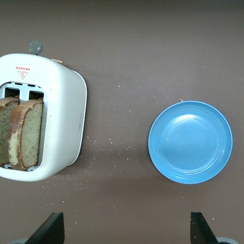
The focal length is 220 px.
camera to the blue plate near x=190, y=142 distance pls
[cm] 52.4 centimetres, roughly.
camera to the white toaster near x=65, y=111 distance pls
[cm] 38.2 centimetres, roughly.
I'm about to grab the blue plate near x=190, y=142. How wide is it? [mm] 199 millimetres or so.
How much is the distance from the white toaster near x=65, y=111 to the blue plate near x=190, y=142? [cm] Roughly 29.7 centimetres.
